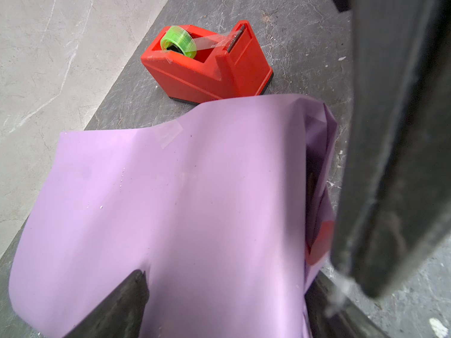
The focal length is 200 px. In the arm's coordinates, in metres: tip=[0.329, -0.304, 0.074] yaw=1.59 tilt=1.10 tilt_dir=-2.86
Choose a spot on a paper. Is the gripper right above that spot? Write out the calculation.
Paper: pixel (188, 201)
Where the gripper would land: (223, 285)
Offset right in the picture ≈ -0.011 m
Offset up in the picture ≈ 0.035 m
Picture right, in the arm's axes = (cos(yaw), sin(yaw)) = (cos(1.59), sin(1.59)) = (-0.019, 1.000)
Picture up, in the arm's axes = (-sin(yaw), cos(yaw)) = (-1.000, -0.019)
Move = offset right * picture right + offset up * picture up = -0.011 * (-0.019, 1.000) + 0.035 * (-1.000, -0.019) = (-0.035, -0.012) m
Target = tip + move = (0.329, -0.304) + (-0.035, -0.012) = (0.294, -0.316) m
Distance to move = sqrt((-0.035)^2 + (-0.012)^2) = 0.037 m
Lined up (within 0.02 m)? 0.037 >= 0.02, so no
